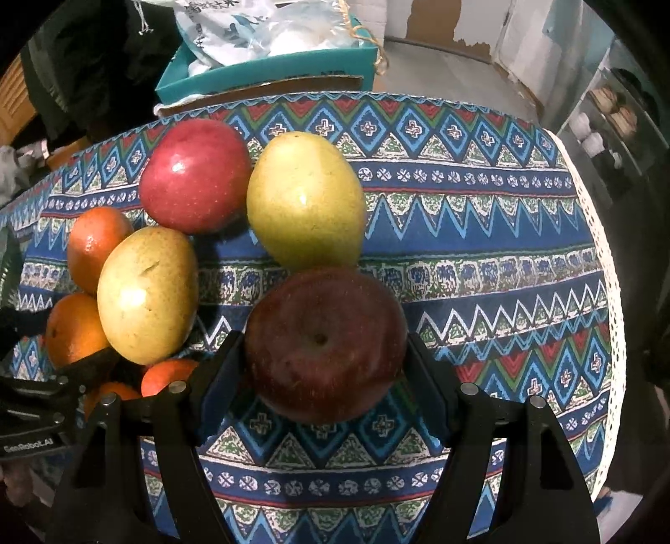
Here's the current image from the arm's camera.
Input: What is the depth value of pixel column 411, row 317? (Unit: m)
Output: It's roughly 0.148 m from the lens.
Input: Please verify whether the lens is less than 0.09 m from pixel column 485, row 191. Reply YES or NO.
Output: NO
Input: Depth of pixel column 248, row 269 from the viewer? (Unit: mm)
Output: The depth is 162 mm.
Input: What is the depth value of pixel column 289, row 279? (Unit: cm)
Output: That's 10.5 cm.
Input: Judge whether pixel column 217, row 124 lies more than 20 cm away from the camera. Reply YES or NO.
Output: NO
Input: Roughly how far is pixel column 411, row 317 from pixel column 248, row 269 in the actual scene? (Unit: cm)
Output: Roughly 10.6 cm in a straight line.
